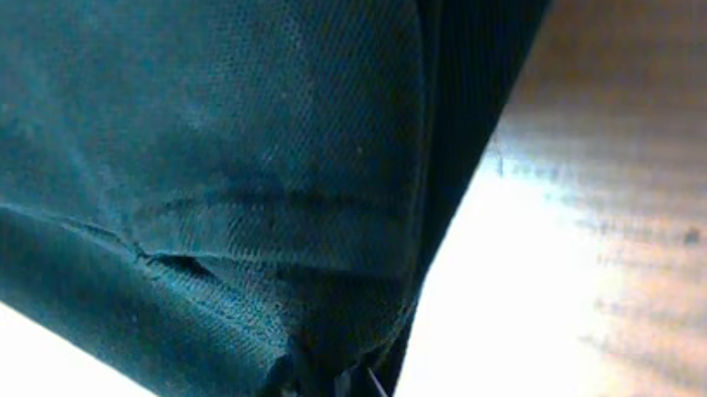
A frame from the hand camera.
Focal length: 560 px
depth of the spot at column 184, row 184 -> 128mm
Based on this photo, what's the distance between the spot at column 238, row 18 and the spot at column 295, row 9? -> 13mm
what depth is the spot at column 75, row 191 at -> 139mm
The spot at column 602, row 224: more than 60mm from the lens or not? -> yes
